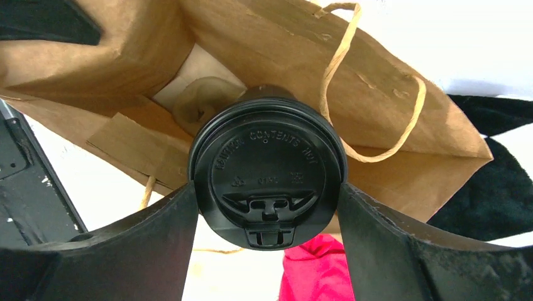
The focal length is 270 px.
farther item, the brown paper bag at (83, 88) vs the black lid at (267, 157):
the brown paper bag
